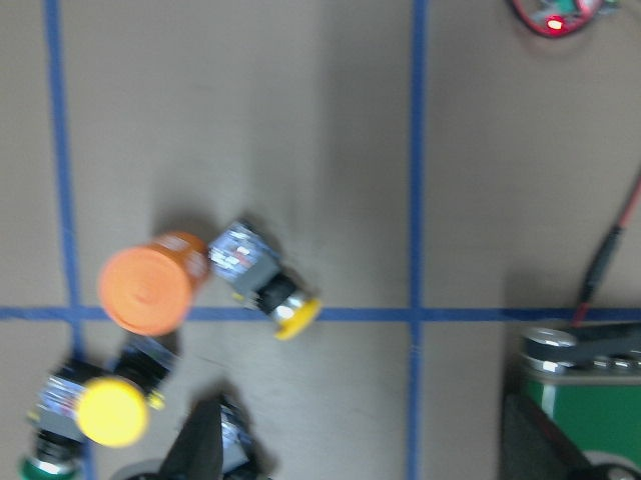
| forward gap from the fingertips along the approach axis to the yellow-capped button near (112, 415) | 0.092 m. |
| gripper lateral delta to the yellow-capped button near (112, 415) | Left: 0.130 m. |
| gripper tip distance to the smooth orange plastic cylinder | 0.140 m. |
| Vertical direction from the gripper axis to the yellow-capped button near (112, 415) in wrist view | Down. |
